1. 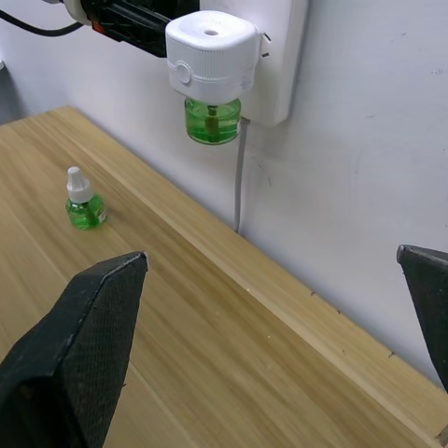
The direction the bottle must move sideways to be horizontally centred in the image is right.
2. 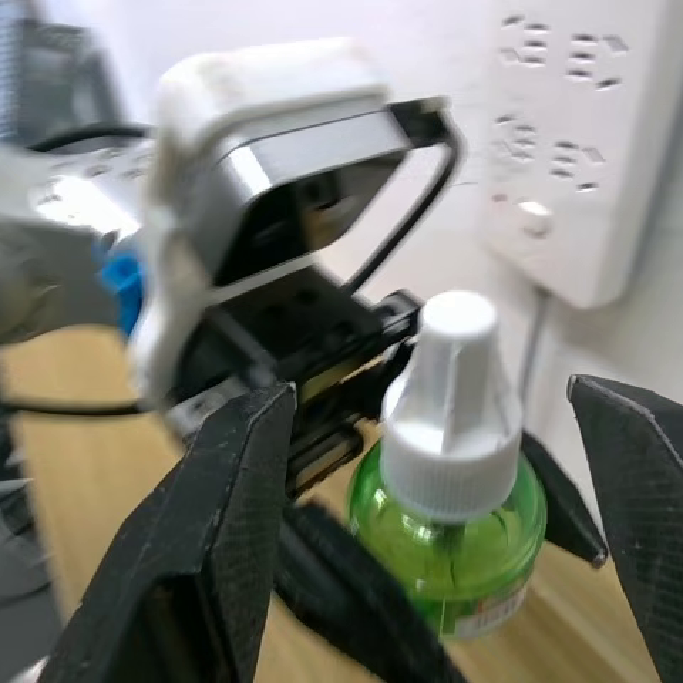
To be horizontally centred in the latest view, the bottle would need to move left.
